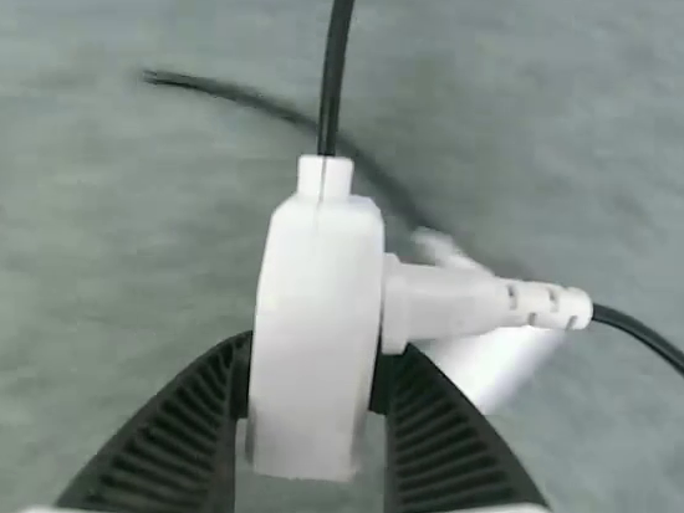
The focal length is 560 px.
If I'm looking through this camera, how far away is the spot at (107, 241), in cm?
20.0
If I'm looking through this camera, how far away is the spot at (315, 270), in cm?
10.9
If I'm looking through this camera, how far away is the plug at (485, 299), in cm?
12.6
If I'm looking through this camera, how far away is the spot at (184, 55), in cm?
20.8
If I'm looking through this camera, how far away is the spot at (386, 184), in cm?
22.6
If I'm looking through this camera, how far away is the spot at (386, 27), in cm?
22.7
